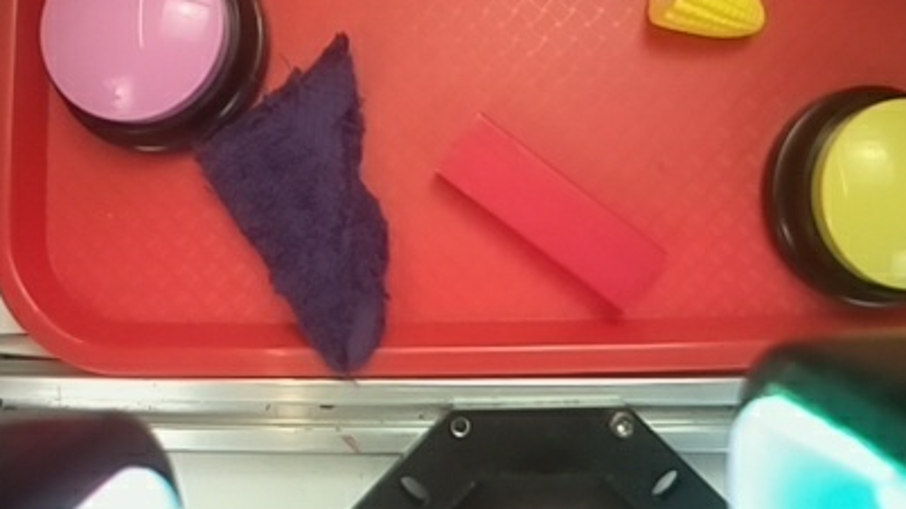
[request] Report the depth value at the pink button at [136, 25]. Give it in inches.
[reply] 10.5 in.
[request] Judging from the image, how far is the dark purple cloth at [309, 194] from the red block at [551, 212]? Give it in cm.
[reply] 9.3 cm.
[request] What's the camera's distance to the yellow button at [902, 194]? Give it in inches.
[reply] 10.4 in.
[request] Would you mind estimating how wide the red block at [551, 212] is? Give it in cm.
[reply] 2.9 cm.
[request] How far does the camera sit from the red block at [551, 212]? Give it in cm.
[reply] 28.7 cm.
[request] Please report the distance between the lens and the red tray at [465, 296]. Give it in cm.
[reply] 29.4 cm.
